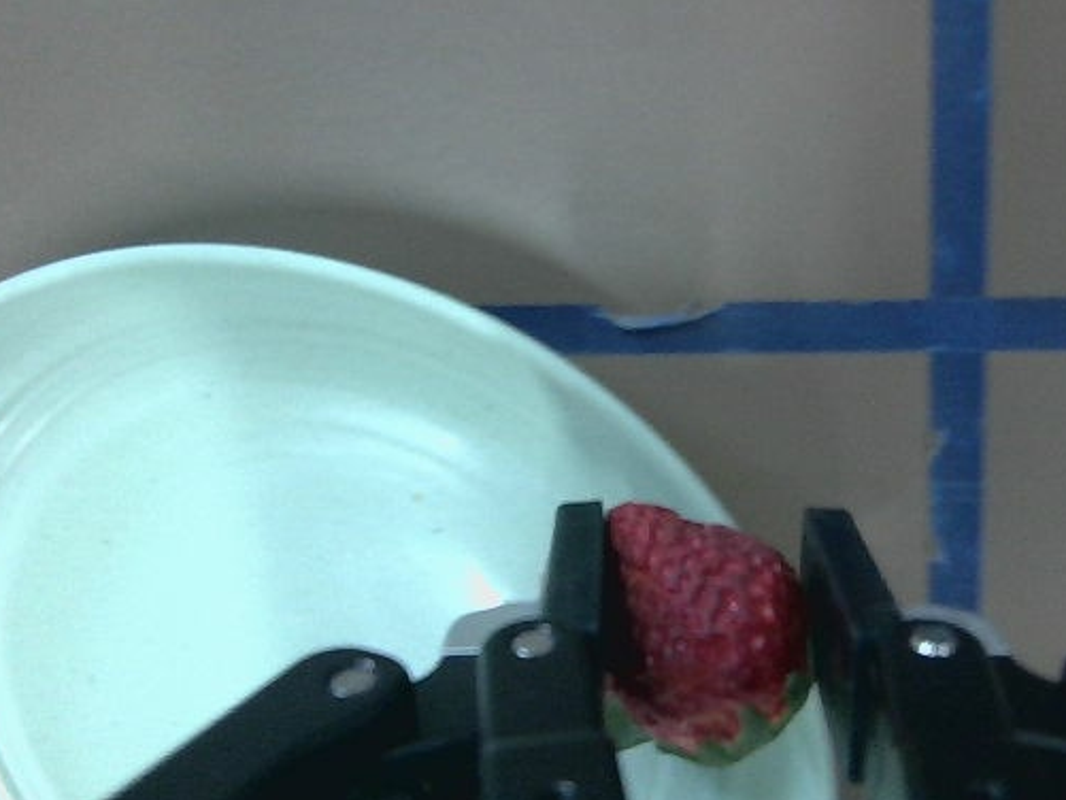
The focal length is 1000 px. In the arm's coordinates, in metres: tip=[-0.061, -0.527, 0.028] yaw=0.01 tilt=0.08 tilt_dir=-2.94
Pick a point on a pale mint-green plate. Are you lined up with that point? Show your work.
Pale mint-green plate: pixel (228, 462)
Spot straight below the gripper: (708, 574)
Error right in the image ≈ -0.091 m
Error up in the image ≈ 0.009 m
Image right, in the arm's axes = (cos(yaw), sin(yaw)) = (cos(0.01), sin(0.01)) = (1.000, 0.010)
Image up, in the arm's axes = (-sin(yaw), cos(yaw)) = (-0.010, 1.000)
Move = error right × image right + error up × image up = -0.091 × (1.000, 0.010) + 0.009 × (-0.010, 1.000) = (-0.091, 0.008) m
Target = tip + move = (-0.061, -0.527) + (-0.091, 0.008) = (-0.152, -0.519) m
Length of the move = √((-0.091)² + 0.008²) = 0.091 m
Lined up (within 0.02 m)? 0.091 ≥ 0.02, so no
